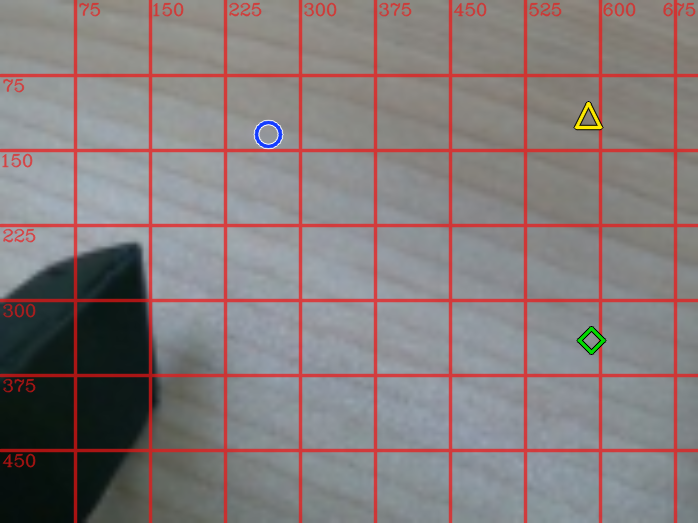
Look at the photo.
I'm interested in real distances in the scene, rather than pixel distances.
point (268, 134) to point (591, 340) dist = 6.3 cm.
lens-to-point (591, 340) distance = 9.9 cm.
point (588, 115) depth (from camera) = 11.5 cm.
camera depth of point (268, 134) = 11.9 cm.
